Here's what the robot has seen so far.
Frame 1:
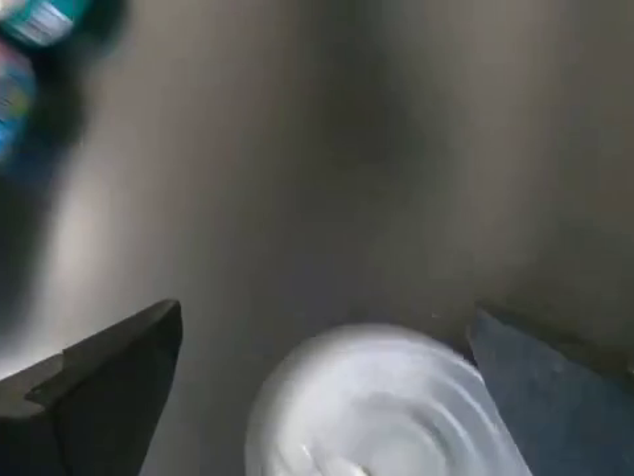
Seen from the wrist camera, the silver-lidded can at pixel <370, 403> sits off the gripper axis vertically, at 5.5 centimeters down.
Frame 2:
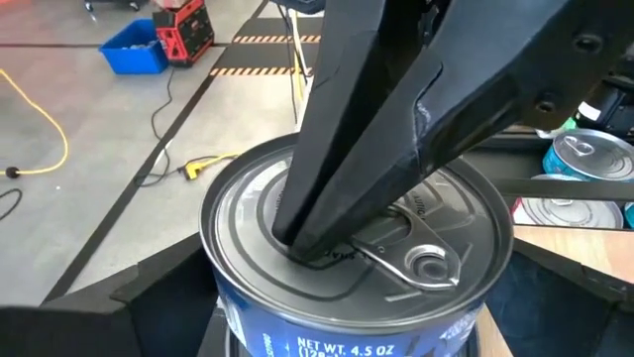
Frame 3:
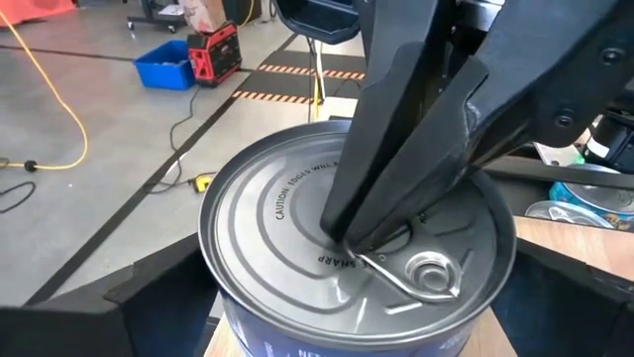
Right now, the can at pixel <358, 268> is 2.7 centimeters from the gripper tips.
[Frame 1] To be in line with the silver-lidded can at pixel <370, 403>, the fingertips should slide 2.1 centimeters to the right.
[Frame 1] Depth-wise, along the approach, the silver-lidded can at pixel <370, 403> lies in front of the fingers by 3.2 centimeters.
